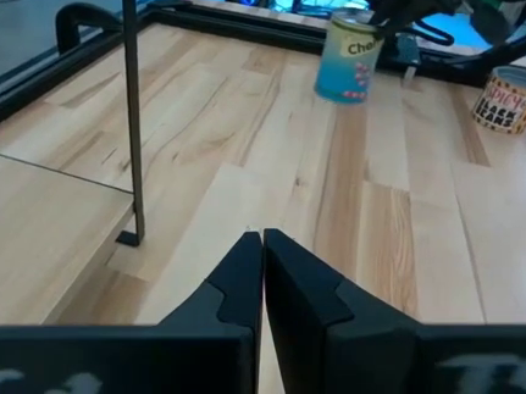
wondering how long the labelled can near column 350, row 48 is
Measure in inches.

~4.2 in.

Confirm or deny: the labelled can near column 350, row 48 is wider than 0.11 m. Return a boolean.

False

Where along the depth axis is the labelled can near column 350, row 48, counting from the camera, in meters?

~0.453 m.

